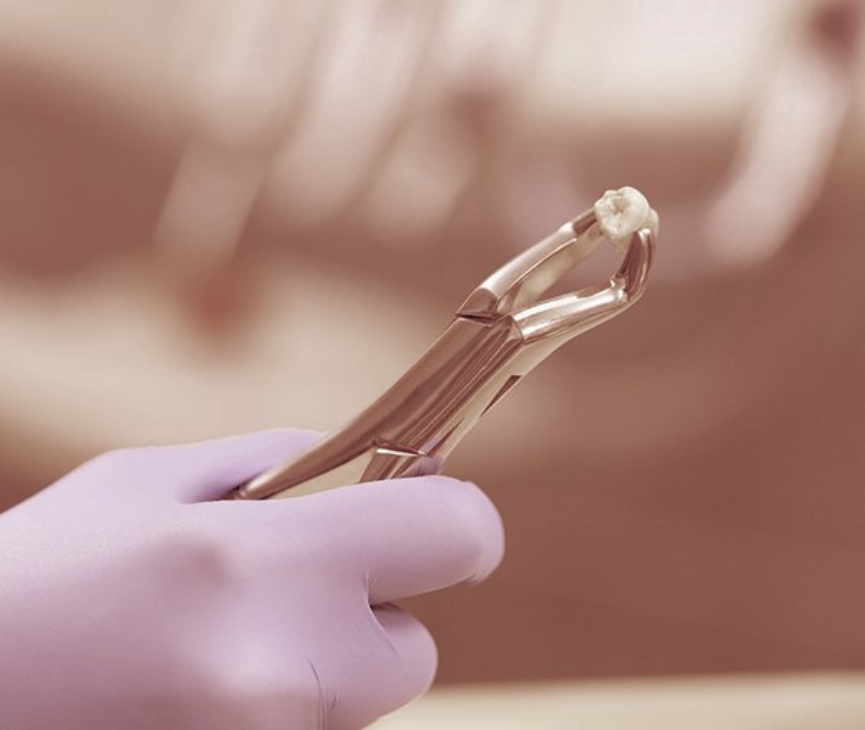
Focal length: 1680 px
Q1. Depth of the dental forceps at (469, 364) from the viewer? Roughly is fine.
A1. 28cm

